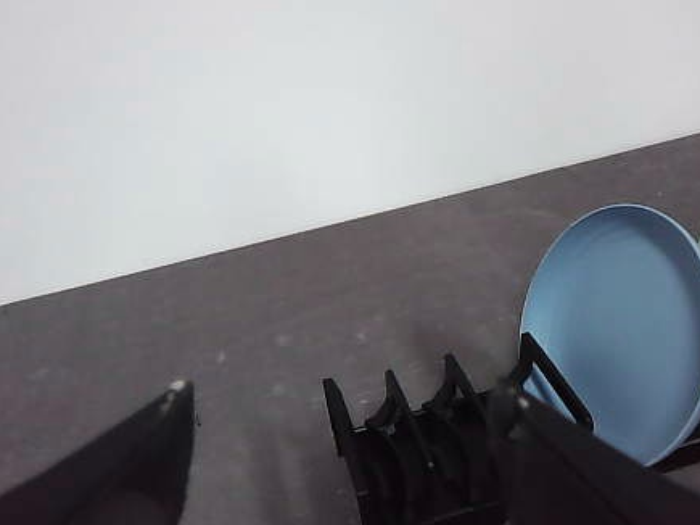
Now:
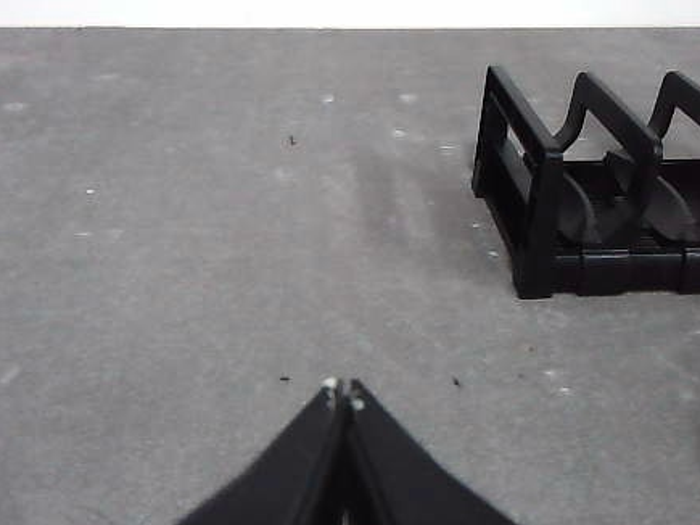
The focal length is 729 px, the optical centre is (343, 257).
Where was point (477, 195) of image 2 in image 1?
[338, 457]
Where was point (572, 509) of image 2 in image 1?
out of view
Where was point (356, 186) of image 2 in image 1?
[251, 466]
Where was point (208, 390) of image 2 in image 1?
out of view
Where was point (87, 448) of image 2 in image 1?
out of view
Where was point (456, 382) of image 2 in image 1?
out of view
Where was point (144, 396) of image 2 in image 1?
out of view
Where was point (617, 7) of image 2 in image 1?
[439, 180]
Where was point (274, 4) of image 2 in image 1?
[163, 245]
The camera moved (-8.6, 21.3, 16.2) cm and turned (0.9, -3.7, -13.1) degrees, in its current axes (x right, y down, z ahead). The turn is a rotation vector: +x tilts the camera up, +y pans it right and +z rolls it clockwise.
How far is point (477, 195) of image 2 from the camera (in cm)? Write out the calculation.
In image 1: (338, 457)
Lens distortion: small
With the camera's turn undone = (338, 457) rotated by (-0.9, 3.7, 13.1) degrees = (338, 468)
Parallax in y = 468 - 195 = 273 px
Pixels from centre = 468 - 257 = 211 px
Depth = (focal length * move down - pixels from centre * move ahead) / parallax = (729 * 21.3 - 211 * 16.2) / 273 = (15527.7 - 3418.2) / 273 = 12109.5 / 273 = 44.4 cm
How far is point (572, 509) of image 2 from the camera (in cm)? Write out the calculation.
In image 1: out of view, so can't triangulate
Depth by eye ≈ 25.8 cm
